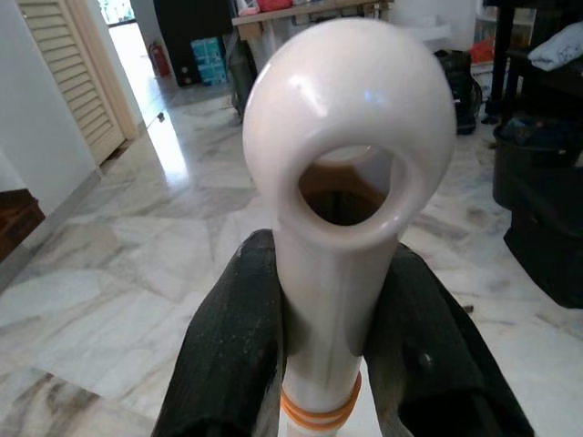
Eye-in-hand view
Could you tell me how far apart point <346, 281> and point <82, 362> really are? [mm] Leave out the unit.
1221
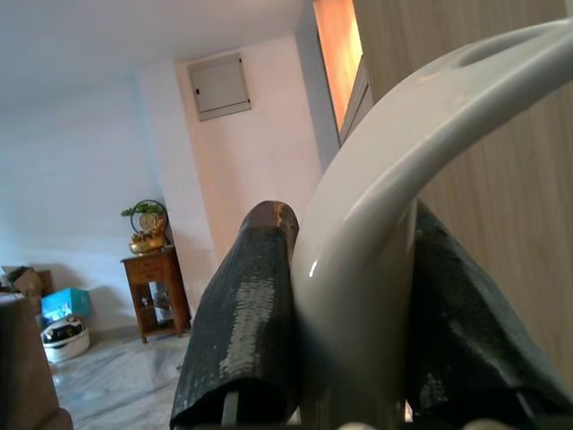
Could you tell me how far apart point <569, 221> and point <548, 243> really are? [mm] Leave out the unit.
65
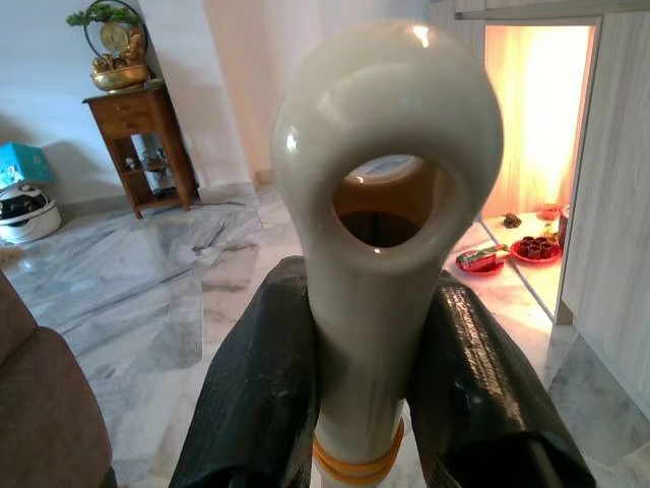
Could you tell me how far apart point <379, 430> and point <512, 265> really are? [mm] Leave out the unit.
1460
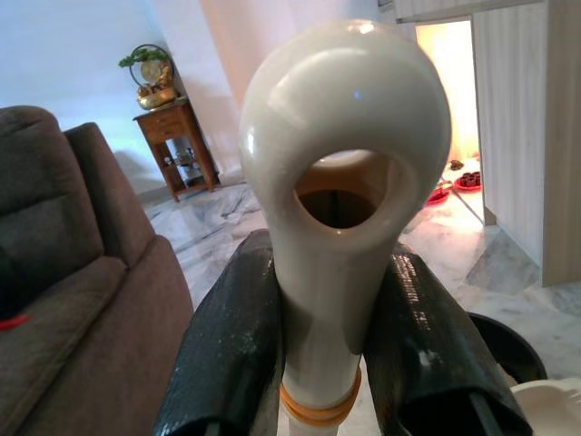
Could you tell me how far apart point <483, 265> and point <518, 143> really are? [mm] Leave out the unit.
431
